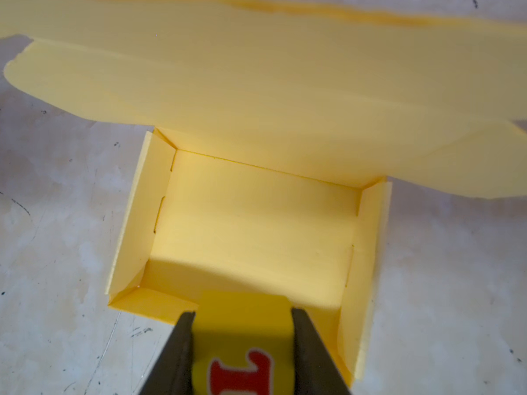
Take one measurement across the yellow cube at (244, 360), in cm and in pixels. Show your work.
True size ≈ 2.5 cm
Opposite edges: (193, 360), (294, 361)
Size in pixels = √((294 - 193)² + (361 - 360)²) = 101 px
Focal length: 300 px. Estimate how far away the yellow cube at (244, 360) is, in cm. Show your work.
Depth = focal length × true size / size in pixels = 300 × 2.5 / 101 = 7.4 cm
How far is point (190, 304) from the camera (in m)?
0.21
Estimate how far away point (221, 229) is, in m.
0.22
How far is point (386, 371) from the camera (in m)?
0.18
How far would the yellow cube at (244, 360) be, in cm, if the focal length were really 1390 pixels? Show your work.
Depth = focal length × true size / size in pixels = 1390 × 2.5 / 101 = 34.4 cm
